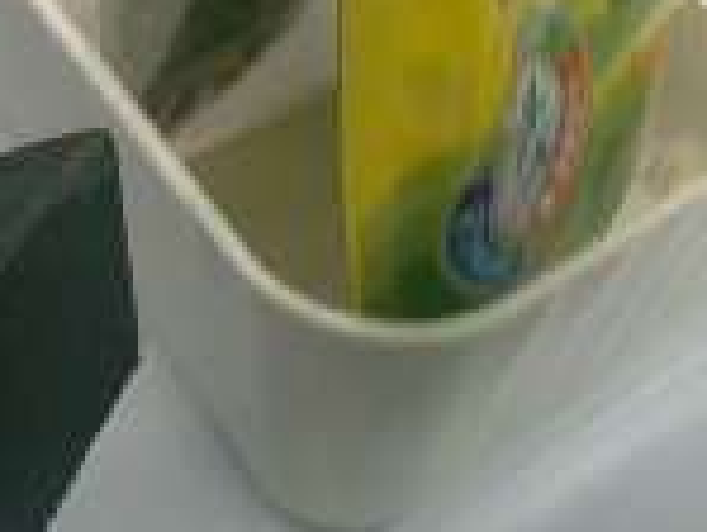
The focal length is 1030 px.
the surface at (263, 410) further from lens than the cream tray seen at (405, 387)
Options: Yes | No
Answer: Yes
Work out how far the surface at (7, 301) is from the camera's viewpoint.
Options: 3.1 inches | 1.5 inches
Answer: 3.1 inches
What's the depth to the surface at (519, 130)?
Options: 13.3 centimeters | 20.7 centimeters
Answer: 13.3 centimeters
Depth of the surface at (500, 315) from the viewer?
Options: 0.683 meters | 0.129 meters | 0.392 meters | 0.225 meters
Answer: 0.129 meters
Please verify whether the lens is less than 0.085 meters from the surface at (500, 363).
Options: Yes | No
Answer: No
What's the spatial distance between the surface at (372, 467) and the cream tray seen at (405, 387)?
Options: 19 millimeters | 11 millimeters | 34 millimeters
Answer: 34 millimeters
